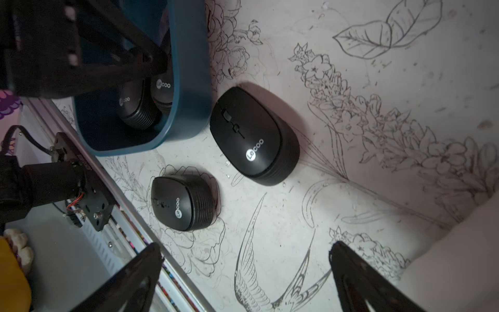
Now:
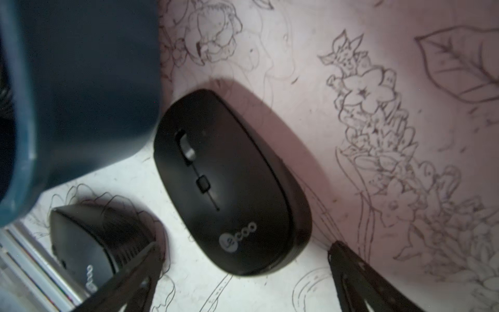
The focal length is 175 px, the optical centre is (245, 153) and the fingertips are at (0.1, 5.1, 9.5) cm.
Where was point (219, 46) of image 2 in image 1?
[239, 67]
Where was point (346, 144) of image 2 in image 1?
[312, 99]
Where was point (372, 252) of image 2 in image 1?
[345, 162]
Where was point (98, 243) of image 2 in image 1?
[182, 184]
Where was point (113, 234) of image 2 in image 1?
[189, 181]
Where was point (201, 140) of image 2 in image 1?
[233, 109]
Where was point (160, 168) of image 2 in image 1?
[214, 130]
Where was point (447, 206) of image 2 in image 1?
[379, 118]
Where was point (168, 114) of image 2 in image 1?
[216, 104]
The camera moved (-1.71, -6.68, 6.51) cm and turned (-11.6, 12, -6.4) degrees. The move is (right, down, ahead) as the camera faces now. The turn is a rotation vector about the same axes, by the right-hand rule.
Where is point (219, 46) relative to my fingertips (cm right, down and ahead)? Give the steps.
Same point in image 1: (239, 67)
Lens distortion: small, but non-square pixels can throw off triangulation
Depth ≈ 9.2 cm
Right of the camera ≈ -1.4 cm
Down from the camera ≈ -5.3 cm
From the fingertips = (right, down, depth) - fingertips = (-1.4, -5.3, 9.2) - (0.1, 5.1, 9.5) = (-1.5, -10.4, -0.3) cm
Between the fingers? no
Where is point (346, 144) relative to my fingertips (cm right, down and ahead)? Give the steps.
Same point in image 1: (312, 99)
Lens distortion: small
With the camera's turn undone = (312, 99) rotated by (11.6, -12, 6.4) degrees = (284, 68)
Disparity in y = 68 - 144 = -76 px
Pixels from centre = 68 - 153 = -85 px
Depth = (focal length · move down - pixels from centre · move ahead) / disparity = (175 · (-6.68) - (-85) · 6.51) / (-76) = (-1169 - (-553.35)) / (-76) = -615.65 / (-76) = 8.1 cm
Right of the camera = (x - centre x) · depth / focal length = (346 - 245) · 8.1 / 175 = 4.7 cm
Down from the camera = (y - centre y) · depth / focal length = (144 - 153) · 8.1 / 175 = -0.4 cm
From the fingertips = (right, down, depth) - fingertips = (4.7, -0.4, 8.1) - (0.1, 5.1, 9.5) = (4.6, -5.5, -1.4) cm
Between the fingers? no
